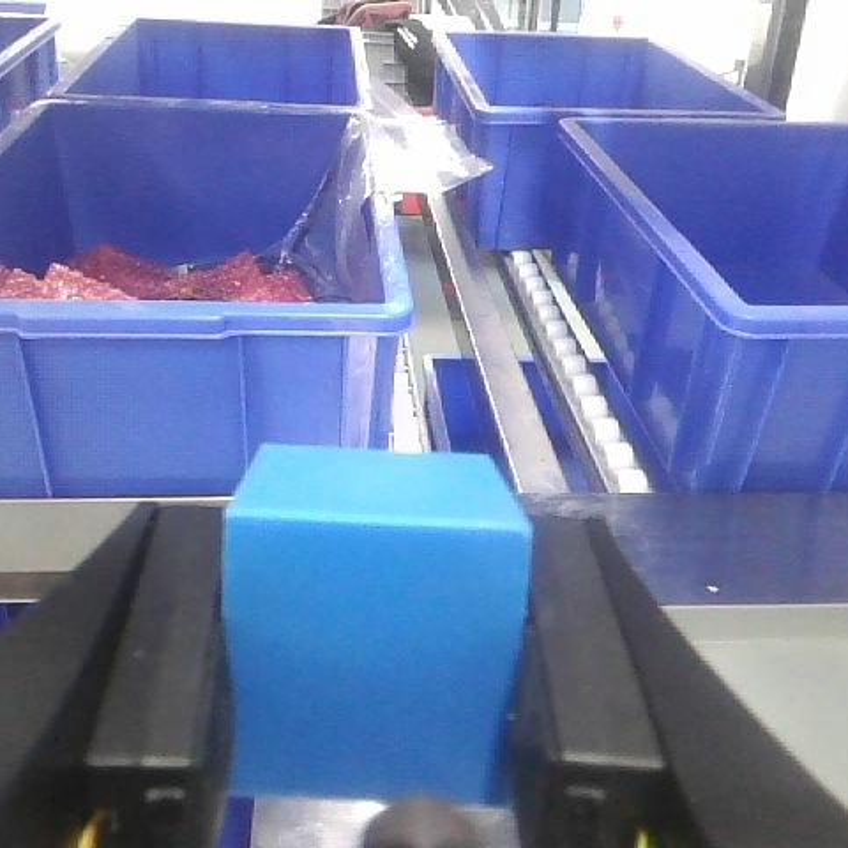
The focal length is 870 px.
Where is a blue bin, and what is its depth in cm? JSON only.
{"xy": [37, 398], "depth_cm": 55.9}
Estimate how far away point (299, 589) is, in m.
0.10
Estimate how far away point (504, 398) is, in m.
0.71
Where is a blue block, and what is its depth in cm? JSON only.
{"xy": [378, 566], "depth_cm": 9.6}
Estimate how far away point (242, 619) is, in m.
0.10
